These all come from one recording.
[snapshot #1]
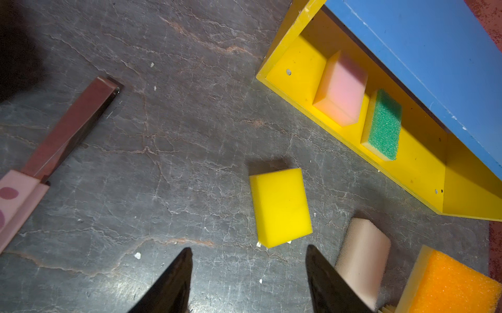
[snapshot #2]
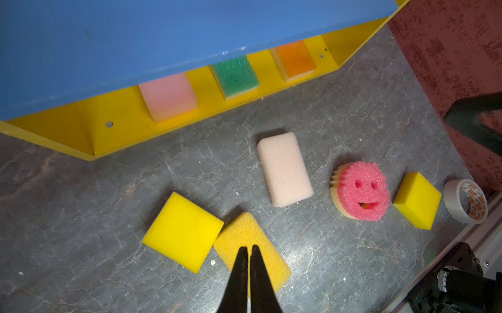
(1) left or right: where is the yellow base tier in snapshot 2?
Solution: Left.
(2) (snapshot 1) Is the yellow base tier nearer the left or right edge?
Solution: Right.
